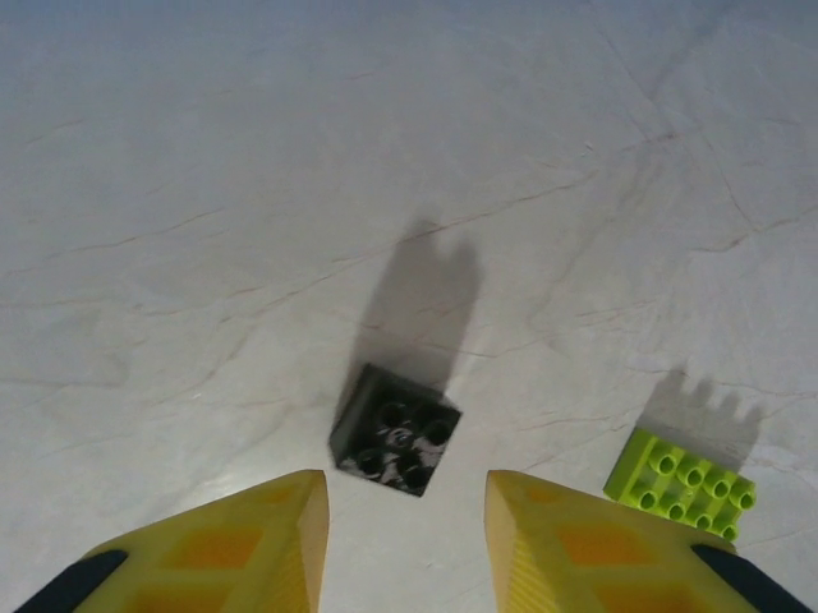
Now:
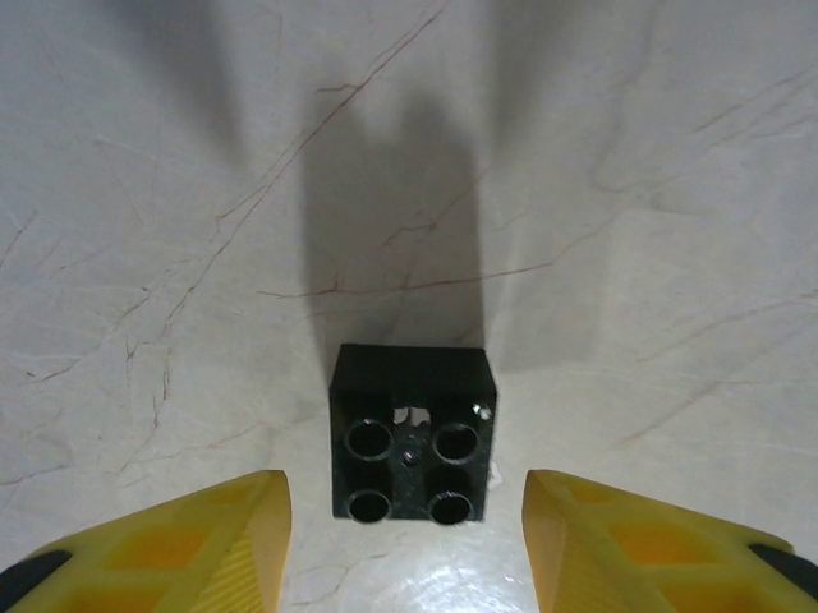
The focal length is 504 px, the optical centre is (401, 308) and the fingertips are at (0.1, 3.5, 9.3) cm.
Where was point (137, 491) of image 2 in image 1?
[161, 424]
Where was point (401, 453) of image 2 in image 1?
[398, 435]
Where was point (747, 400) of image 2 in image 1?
[563, 473]
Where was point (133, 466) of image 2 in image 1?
[170, 403]
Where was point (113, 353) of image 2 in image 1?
[212, 314]
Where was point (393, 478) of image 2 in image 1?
[387, 450]
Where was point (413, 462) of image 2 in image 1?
[403, 443]
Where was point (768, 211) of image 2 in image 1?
[596, 367]
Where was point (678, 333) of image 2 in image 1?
[540, 420]
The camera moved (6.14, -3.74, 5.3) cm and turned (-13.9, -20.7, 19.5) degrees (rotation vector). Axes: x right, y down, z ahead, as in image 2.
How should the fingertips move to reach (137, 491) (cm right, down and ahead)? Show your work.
Same point in image 1: (161, 424)
Lens distortion: small
With the camera's turn undone = (161, 424) rotated by (13.9, 20.7, -19.5) degrees = (387, 332)
Shift in x = 387 - 137 = 250 px
Pixels from centre = 387 - 401 = -14 px
Depth = (focal length × move right - pixels from centre × move ahead) / shift = (504 × 6.14 - (-14) × 5.3) / 250 = (3094.56 - (-74.2)) / 250 = 3168.76 / 250 = 12.7 cm
Right of the camera = (x - centre x) × depth / focal length = (137 - 401) × 12.7 / 504 = -6.7 cm
Down from the camera = (y - centre y) × depth / focal length = (491 - 308) × 12.7 / 504 = 4.6 cm
Offset = (right, down, depth) - fingertips = (-6.7, 4.6, 12.7) - (0.1, 3.5, 9.3) = (-6.8, 1.1, 3.4) cm
Would closing now pinch that exact spot? no
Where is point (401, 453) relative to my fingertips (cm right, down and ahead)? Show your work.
Same point in image 1: (398, 435)
Lens distortion: small
With the camera's turn undone = (398, 435) rotated by (13.9, 20.7, -19.5) degrees = (607, 277)
Shift in x = 607 - 401 = 206 px
Pixels from centre = 607 - 401 = 206 px
Depth = (focal length × move right - pixels from centre × move ahead) / shift = (504 × 6.14 - 206 × 5.3) / 206 = (3094.56 - 1091.8) / 206 = 2002.76 / 206 = 9.7 cm
Right of the camera = (x - centre x) × depth / focal length = (401 - 401) × 9.7 / 504 = 0.0 cm
Down from the camera = (y - centre y) × depth / focal length = (453 - 308) × 9.7 / 504 = 2.8 cm
Offset = (right, down, depth) - fingertips = (0.0, 2.8, 9.7) - (0.1, 3.5, 9.3) = (-0.1, -0.7, 0.4) cm
Would closing now pinch that exact spot? maybe
